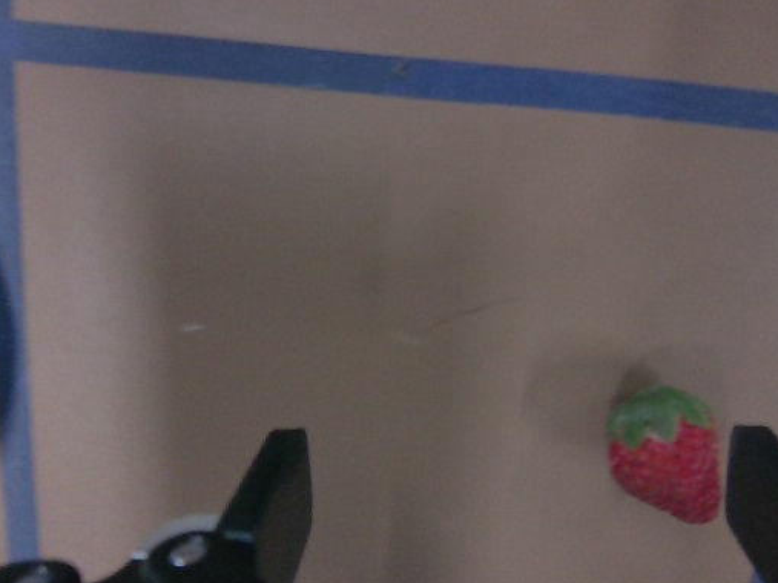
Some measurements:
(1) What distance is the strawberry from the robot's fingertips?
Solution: about 5 centimeters
